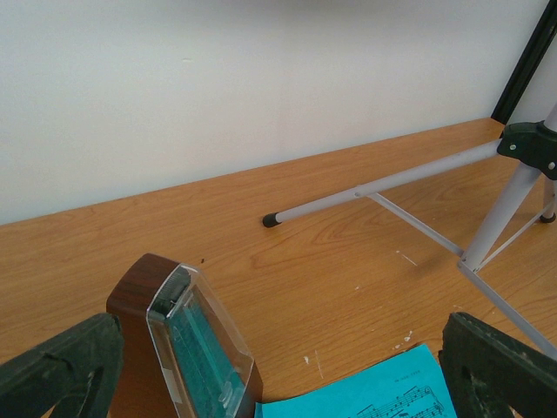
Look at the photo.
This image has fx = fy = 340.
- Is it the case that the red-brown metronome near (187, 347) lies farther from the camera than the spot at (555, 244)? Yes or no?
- No.
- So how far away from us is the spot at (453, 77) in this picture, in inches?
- Roughly 27.1 in from the viewpoint.
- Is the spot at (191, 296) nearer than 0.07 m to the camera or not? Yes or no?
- No.
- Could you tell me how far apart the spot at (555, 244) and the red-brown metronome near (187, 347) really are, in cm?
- Straight line: 55.2 cm.
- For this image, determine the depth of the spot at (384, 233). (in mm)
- Its depth is about 496 mm.
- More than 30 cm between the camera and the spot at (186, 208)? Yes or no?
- Yes.
